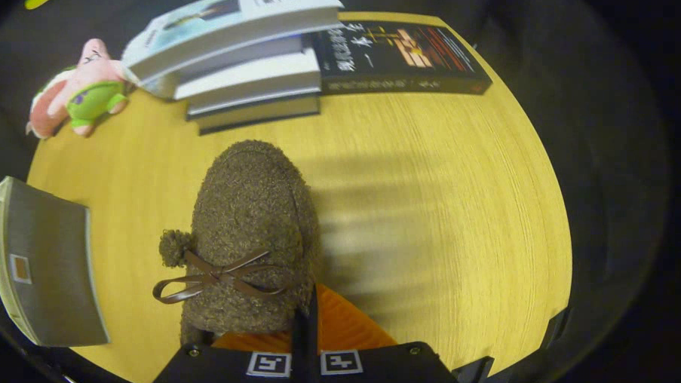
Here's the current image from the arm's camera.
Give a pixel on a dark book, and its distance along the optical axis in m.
(400, 56), 0.30m
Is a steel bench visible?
no
